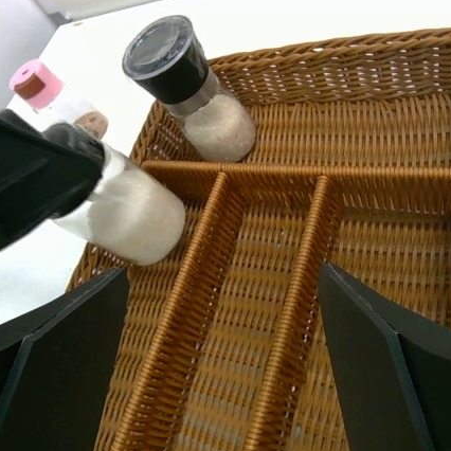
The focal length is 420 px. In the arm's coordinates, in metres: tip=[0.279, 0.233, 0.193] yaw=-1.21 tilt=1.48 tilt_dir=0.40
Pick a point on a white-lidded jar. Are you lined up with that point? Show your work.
White-lidded jar: at (131, 216)
Where the gripper would land if lowered vertically: (334, 375)
Gap right in the picture ≈ -0.104 m
Gap up in the picture ≈ 0.097 m
Picture right, in the arm's axes = (cos(yaw), sin(yaw)) = (cos(-1.21), sin(-1.21)) = (0.353, -0.936)
Picture up, in the arm's axes = (-sin(yaw), cos(yaw)) = (0.936, 0.353)
Move = gap right × picture right + gap up × picture up = -0.104 × (0.353, -0.936) + 0.097 × (0.936, 0.353) = (0.054, 0.132) m
Target = tip + move = (0.279, 0.233) + (0.054, 0.132) = (0.333, 0.365) m
Distance to move = √(0.054² + 0.132²) = 0.143 m
Lined up (within 0.02 m)? 0.143 ≥ 0.02, so no
